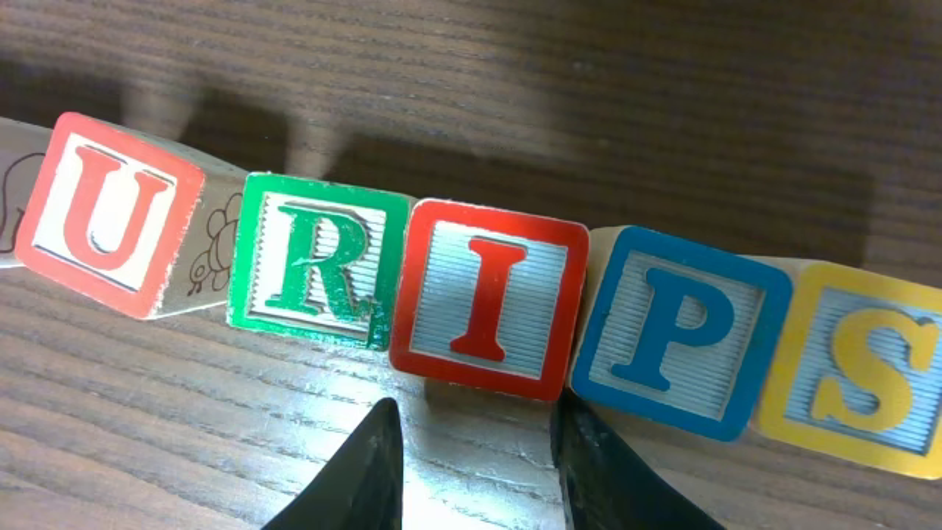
[request] Tell me how wide the cube seen at (321, 228) is.
[reply] 29 mm
[request] How wide must the gripper open to fit around the block seen at (495, 259)?
[reply] 29 mm
[request] Tell me the distance between the camera and the cube seen at (321, 228).
[reply] 81 mm
[request] Checking: how far is the cube seen at (321, 228) from the block seen at (495, 259)?
[reply] 30 mm
